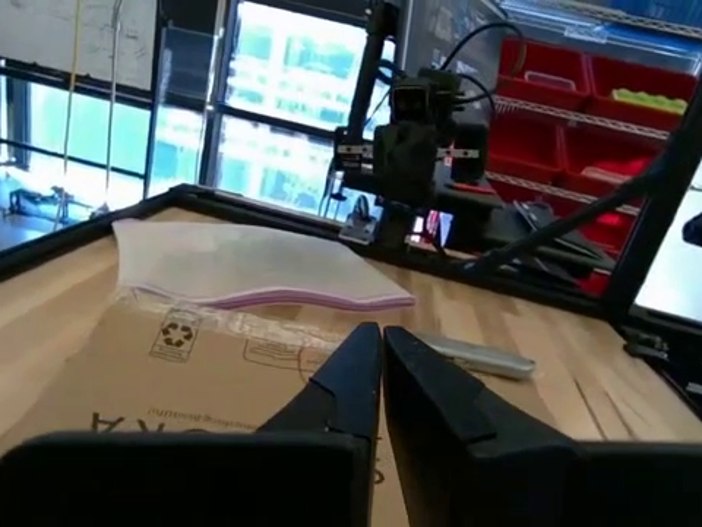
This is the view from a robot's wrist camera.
Check which of point <198, 243> and the box at <195, 382> is farther from the camera.
Answer: point <198, 243>
Please report the distance between the lens and point <41, 163>.
Answer: 316.2 cm
How far off is point <127, 407> from whoever took this picture?
Answer: 29.0 cm
How distant is point <307, 103> from the box at <195, 382>?
Answer: 289.3 cm
I need the actual distance from point <647, 368> to point <84, 144>, not the on-screen one.
Answer: 341.5 cm
From the camera, how far is point <307, 103>?
Answer: 299.7 cm
